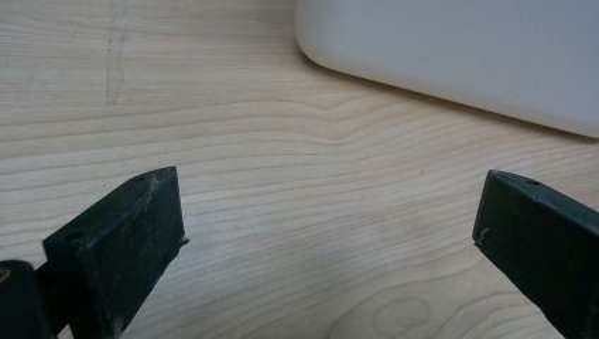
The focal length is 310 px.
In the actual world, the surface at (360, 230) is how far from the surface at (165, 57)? Approximately 162 mm.
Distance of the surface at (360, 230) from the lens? Approximately 140 mm.
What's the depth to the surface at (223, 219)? Approximately 133 mm.
